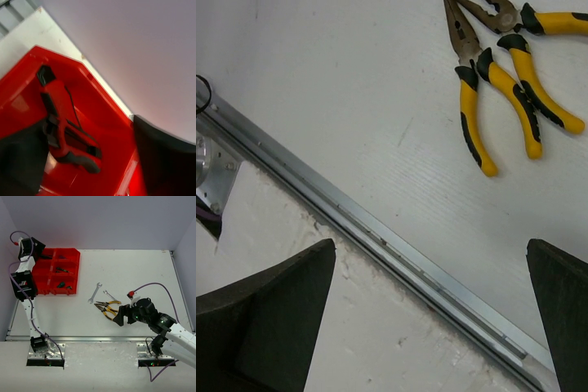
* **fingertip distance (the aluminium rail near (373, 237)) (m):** 0.180
